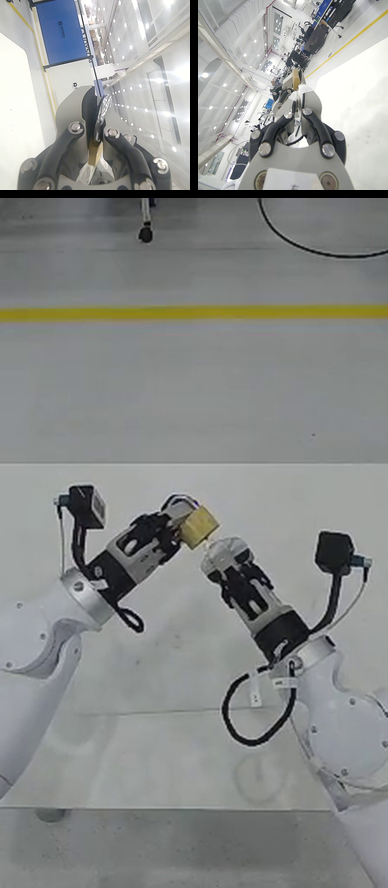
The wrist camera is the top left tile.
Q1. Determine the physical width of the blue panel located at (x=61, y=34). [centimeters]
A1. 94.7 cm

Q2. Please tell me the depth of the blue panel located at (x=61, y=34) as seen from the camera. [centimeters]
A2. 323.7 cm

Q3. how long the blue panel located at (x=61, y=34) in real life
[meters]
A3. 1.542 m

